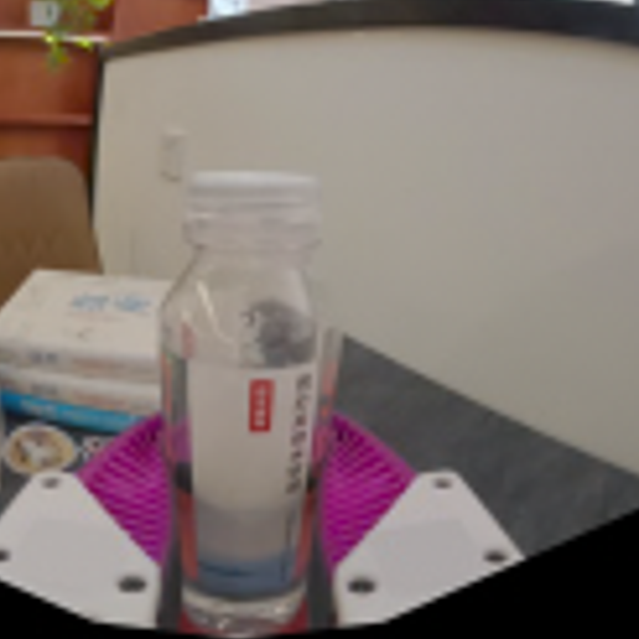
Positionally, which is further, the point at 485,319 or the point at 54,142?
the point at 54,142

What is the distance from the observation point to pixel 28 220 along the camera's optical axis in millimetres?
778

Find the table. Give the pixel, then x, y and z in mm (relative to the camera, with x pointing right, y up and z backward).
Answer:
(490, 428), at (179, -118, -437)

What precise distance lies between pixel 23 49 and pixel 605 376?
7.974ft

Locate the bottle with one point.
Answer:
(246, 402)

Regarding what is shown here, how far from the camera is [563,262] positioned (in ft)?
1.260

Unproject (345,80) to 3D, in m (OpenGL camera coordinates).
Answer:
(0.040, 0.287, -0.500)

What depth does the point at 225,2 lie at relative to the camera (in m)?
0.683

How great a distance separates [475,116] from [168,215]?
0.637 meters

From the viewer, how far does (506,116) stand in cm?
38.5

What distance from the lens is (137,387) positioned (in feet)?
1.079

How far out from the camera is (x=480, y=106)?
400mm

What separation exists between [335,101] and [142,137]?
1.766 feet

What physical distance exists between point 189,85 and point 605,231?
71.0 centimetres

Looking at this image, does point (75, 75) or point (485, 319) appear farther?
point (75, 75)

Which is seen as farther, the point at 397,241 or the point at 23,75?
the point at 23,75

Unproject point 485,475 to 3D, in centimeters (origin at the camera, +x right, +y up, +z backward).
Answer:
(15.2, -14.5, -37.1)

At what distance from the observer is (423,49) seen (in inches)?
16.53

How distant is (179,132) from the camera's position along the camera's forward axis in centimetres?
76.3
